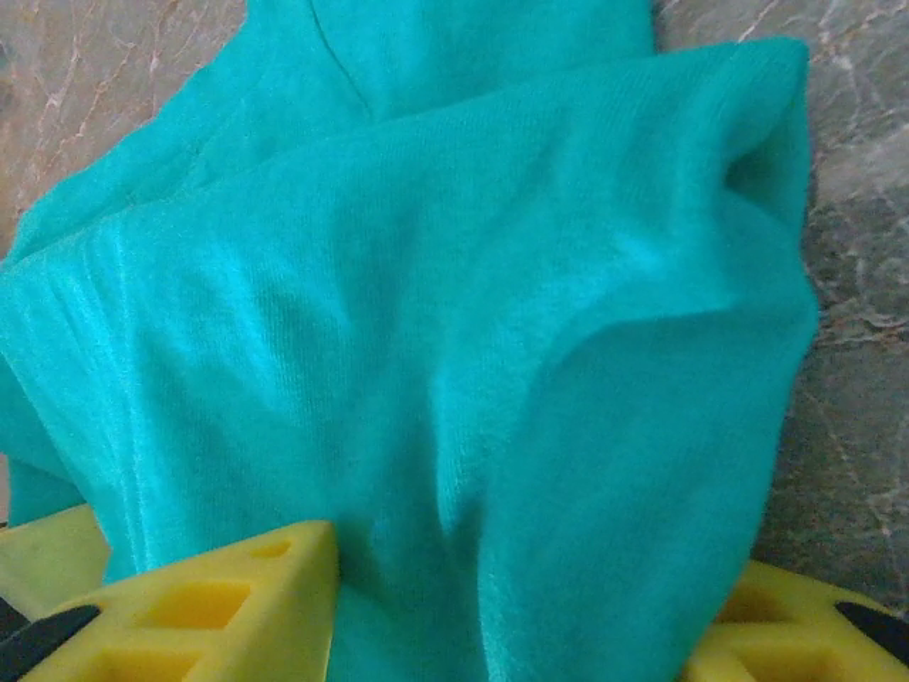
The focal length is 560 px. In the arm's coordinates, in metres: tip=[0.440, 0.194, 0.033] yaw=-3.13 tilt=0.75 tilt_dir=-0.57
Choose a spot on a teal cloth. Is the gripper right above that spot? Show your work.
Teal cloth: pixel (441, 277)
Going straight down, the gripper lands at: (462, 545)
Gap right in the picture ≈ -0.003 m
Gap up in the picture ≈ 0.045 m
Picture right, in the arm's axes = (cos(yaw), sin(yaw)) = (cos(-3.13), sin(-3.13)) = (-1.000, -0.012)
Picture up, in the arm's axes = (-sin(yaw), cos(yaw)) = (0.012, -1.000)
Move = gap right × picture right + gap up × picture up = -0.003 × (-1.000, -0.012) + 0.045 × (0.012, -1.000) = (0.004, -0.045) m
Target = tip + move = (0.440, 0.194) + (0.004, -0.045) = (0.444, 0.149) m
Distance to move = √(0.004² + (-0.045)²) = 0.045 m
Lined up (within 0.02 m)? 0.045 ≥ 0.02, so no
